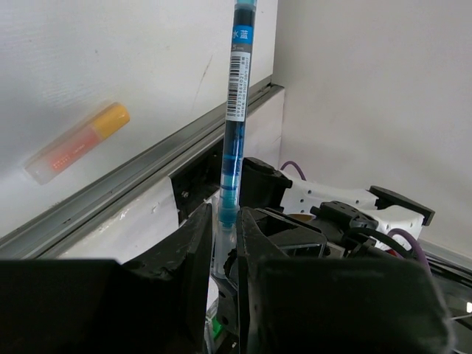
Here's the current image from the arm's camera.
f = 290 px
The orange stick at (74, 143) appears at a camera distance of 29.4cm.
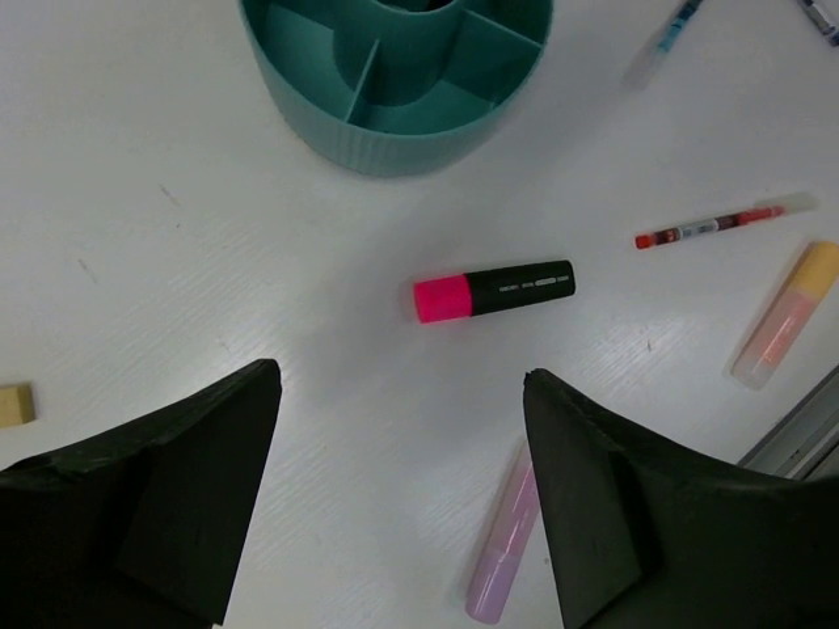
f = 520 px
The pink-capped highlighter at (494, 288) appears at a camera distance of 32.3cm.
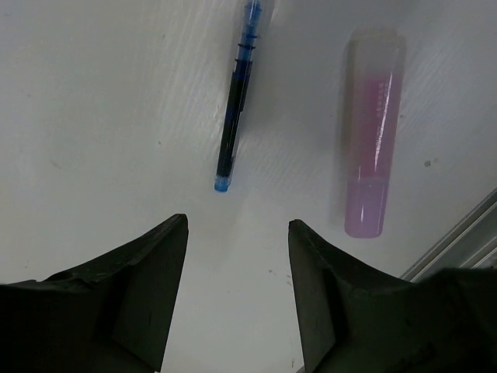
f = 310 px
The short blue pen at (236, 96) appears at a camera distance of 17.1cm.
